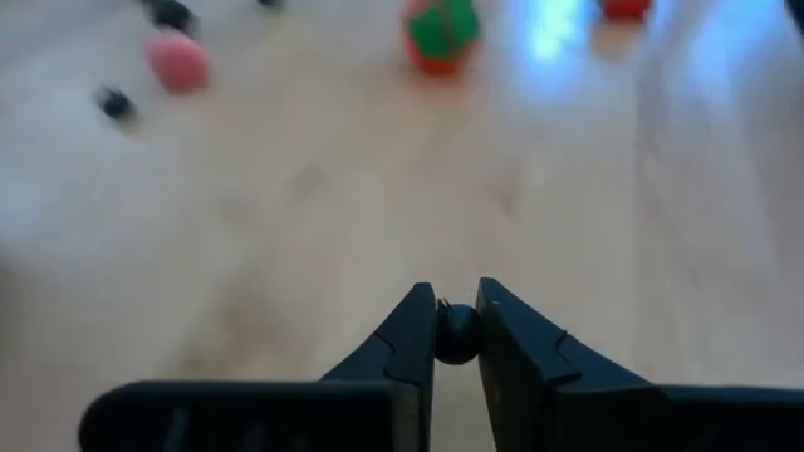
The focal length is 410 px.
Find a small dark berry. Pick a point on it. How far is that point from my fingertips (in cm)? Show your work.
Where the fingertips would meet: at (443, 301), depth ≈ 11.0 cm
Small dark berry: at (456, 337), depth ≈ 9.0 cm
Forward = object depth − fingertip depth = 9.0 − 11.0 = -2.0 cm
Right of the fingertips ≈ 0.1 cm
Down from the fingertips ≈ 0.5 cm
Distance = √(forward² + right² + down²) = √((-2.0)² + 0.1² + 0.5²) = 2.1 cm
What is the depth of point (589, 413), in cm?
4.2
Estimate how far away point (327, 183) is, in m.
0.18
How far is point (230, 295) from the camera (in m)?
0.15
